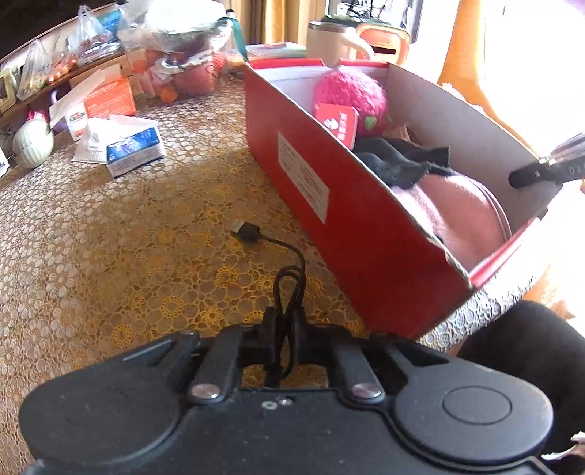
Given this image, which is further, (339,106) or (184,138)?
(184,138)

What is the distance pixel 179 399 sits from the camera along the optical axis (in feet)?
0.179

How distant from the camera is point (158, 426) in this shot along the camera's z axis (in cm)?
4.4

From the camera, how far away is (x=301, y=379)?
164mm

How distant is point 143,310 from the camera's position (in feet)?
0.614

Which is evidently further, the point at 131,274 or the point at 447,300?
the point at 131,274

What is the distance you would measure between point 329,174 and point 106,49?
5.477ft

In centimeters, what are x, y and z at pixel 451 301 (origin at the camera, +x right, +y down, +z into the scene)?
(6.7, 2.2, 9.5)

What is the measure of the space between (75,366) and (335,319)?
0.210 meters

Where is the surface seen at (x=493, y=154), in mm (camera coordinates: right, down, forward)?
(216, -99, 212)

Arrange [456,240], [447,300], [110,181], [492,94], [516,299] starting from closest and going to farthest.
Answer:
1. [447,300]
2. [456,240]
3. [516,299]
4. [110,181]
5. [492,94]

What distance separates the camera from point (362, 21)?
0.404 m

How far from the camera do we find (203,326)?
0.602 ft

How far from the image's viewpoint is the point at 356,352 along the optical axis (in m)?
0.078

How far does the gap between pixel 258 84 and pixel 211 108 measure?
8.95 inches

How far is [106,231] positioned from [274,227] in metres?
0.173

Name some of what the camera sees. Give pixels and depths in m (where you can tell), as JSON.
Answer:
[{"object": "lace-covered table", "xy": [109, 225]}, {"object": "red box", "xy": [365, 233], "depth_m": 0.143}, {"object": "black USB cable", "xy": [288, 281]}]

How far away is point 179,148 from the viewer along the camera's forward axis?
31.9 cm
